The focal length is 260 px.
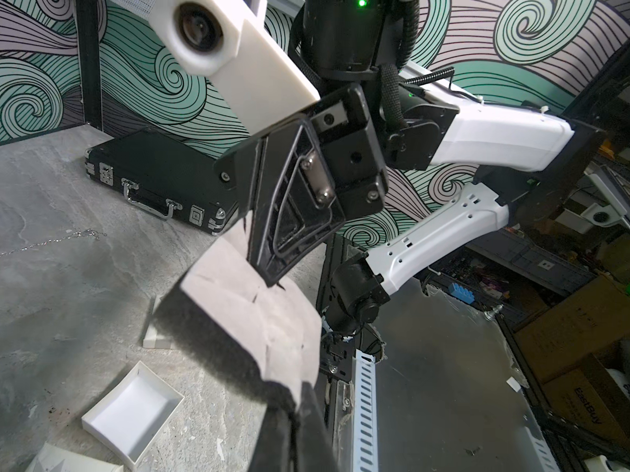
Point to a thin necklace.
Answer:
(17, 251)

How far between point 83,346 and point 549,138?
0.598m

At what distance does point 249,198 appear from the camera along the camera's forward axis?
119 millimetres

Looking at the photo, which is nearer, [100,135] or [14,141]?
[14,141]

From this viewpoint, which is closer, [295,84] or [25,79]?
[295,84]

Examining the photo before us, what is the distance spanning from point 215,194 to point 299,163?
463 millimetres

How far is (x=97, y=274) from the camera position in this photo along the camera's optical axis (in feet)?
1.242

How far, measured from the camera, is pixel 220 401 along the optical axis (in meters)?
0.336

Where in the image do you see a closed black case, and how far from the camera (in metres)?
[162,172], 0.525 metres

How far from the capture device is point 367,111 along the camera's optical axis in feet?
0.499

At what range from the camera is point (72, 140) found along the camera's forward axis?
1.851ft

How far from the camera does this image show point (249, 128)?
157 mm

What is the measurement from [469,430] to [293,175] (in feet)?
1.864

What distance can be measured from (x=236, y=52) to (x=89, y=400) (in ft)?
1.216

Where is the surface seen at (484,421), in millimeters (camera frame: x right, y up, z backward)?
(307, -320, -514)

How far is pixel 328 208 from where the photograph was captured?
15.1 centimetres

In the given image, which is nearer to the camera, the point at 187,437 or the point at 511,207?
the point at 187,437

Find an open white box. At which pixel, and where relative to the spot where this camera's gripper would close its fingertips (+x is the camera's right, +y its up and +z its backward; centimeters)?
[132, 412], offset (-20.4, -14.1, -19.1)

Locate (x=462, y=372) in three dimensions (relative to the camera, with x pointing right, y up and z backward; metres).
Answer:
(0.304, -0.268, -0.583)

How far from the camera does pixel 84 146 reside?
56.8 centimetres
